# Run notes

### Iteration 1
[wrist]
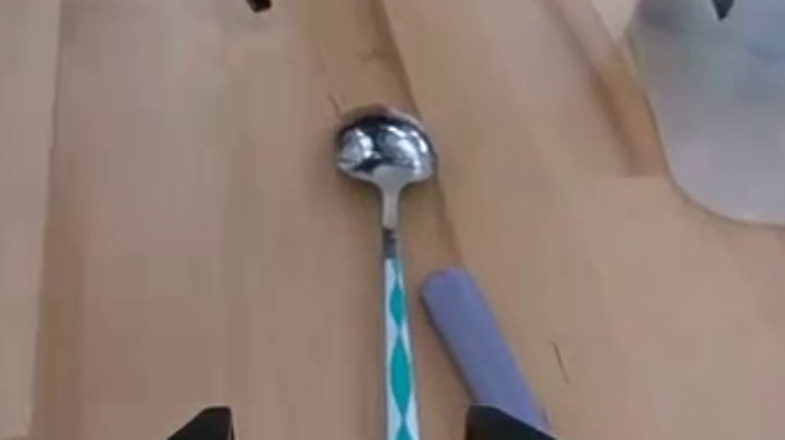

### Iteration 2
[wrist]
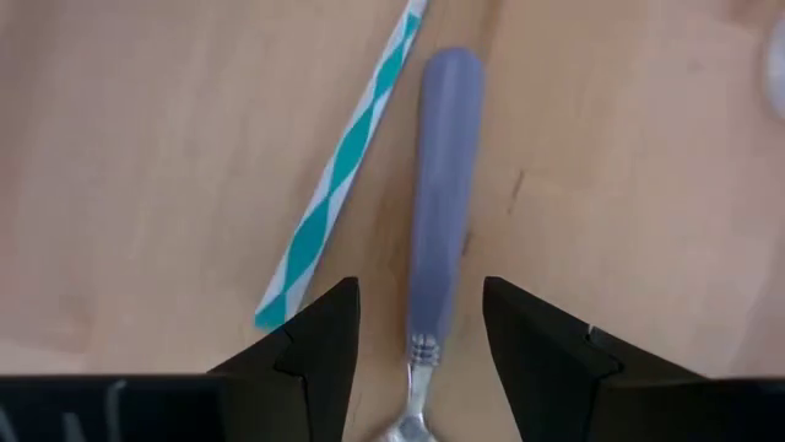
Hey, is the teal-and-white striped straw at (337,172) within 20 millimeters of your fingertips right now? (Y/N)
N
